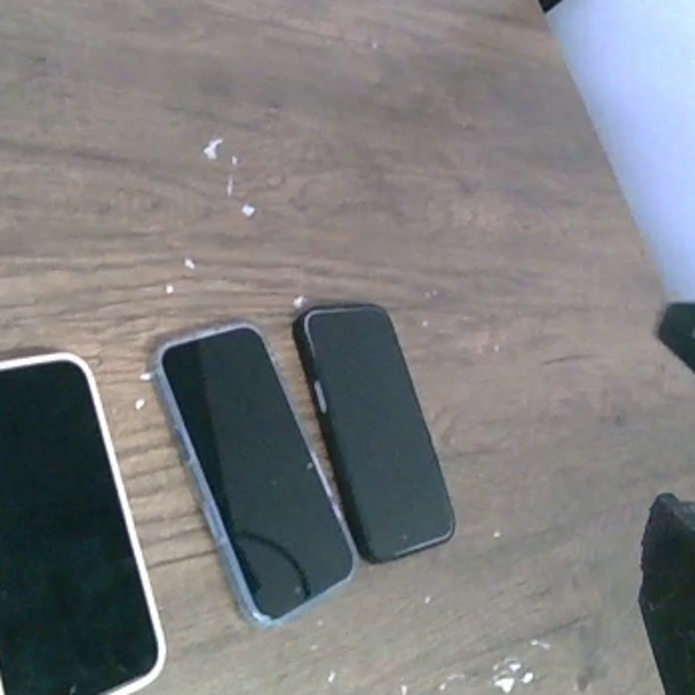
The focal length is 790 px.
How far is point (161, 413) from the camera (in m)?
0.41
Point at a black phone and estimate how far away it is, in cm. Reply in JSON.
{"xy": [389, 475], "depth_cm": 45.8}
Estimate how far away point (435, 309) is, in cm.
56.1
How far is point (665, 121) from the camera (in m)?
0.82
